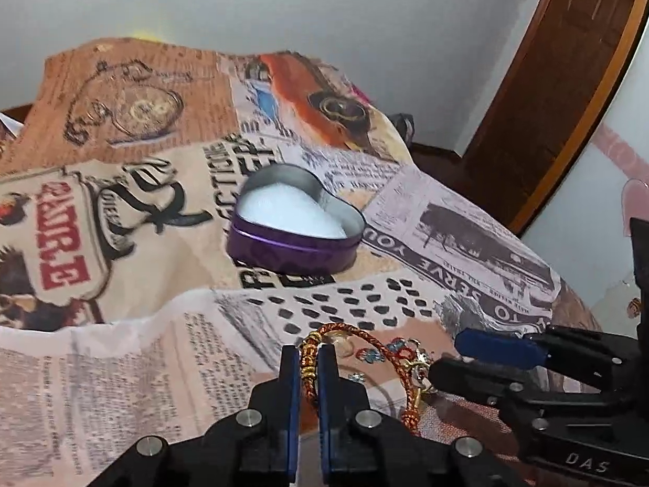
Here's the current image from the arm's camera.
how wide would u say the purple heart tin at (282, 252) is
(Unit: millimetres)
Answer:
Looks like 91 millimetres.
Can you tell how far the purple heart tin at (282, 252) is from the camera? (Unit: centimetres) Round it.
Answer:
That's 21 centimetres.
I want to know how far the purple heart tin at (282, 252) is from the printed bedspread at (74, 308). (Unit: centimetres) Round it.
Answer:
They're about 15 centimetres apart.
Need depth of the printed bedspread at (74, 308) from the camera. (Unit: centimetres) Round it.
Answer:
Looks like 17 centimetres.
